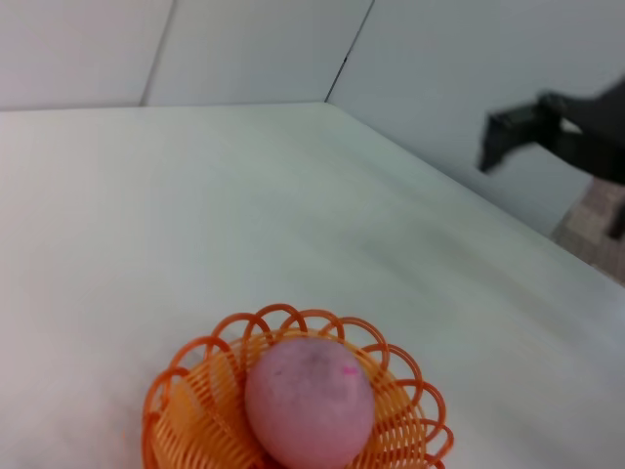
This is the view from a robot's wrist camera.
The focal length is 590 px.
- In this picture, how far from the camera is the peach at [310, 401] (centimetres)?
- 25.6 centimeters
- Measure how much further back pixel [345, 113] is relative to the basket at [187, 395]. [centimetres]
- 58.4 centimeters
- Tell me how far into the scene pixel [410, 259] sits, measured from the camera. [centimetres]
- 53.7 centimeters
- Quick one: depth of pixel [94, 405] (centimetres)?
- 26.8 centimeters
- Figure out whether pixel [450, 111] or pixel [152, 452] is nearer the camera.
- pixel [152, 452]
